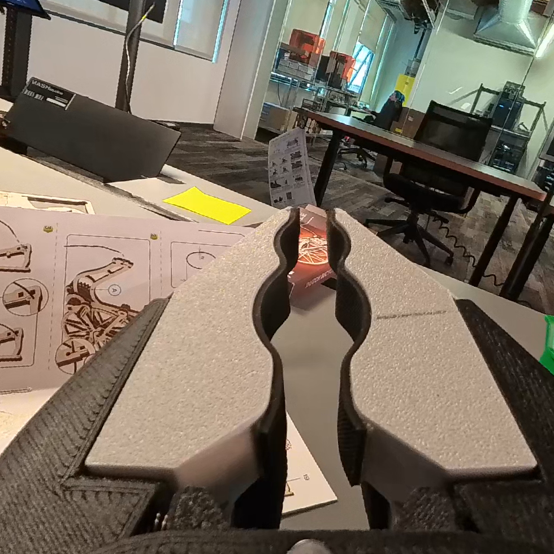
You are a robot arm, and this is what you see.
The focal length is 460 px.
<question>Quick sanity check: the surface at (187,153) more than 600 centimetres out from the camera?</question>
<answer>no</answer>
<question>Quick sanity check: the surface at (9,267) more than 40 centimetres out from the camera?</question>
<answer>no</answer>
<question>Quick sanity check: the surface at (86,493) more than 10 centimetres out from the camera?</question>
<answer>no</answer>
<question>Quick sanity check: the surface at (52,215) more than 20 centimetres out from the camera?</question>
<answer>yes</answer>
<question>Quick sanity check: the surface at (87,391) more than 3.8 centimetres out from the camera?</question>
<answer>yes</answer>
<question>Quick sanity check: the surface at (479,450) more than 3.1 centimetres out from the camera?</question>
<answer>yes</answer>
